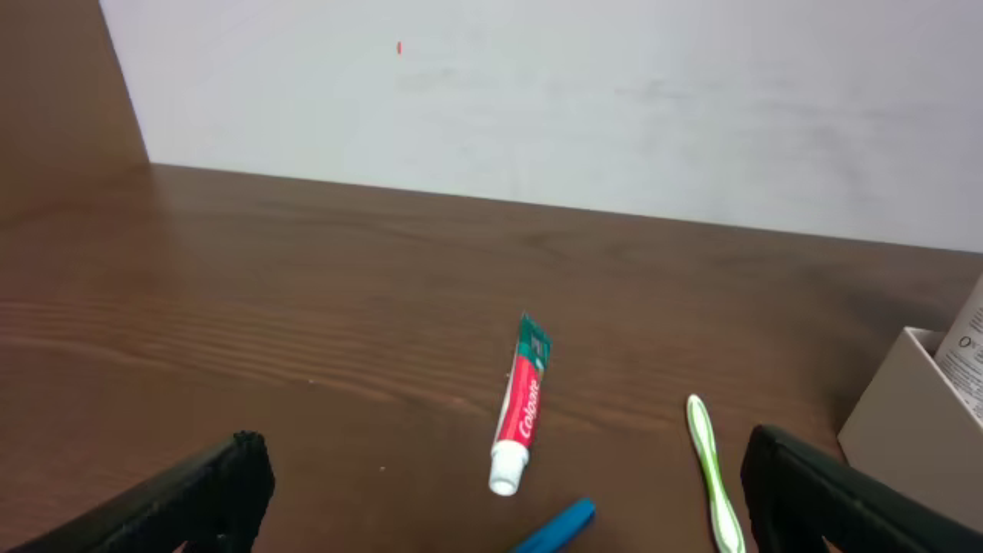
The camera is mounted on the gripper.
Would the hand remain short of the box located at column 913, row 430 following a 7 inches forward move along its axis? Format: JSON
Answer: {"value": false}
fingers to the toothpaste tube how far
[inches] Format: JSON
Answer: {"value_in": 8.5}
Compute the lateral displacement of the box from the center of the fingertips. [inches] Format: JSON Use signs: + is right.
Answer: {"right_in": 8.4}
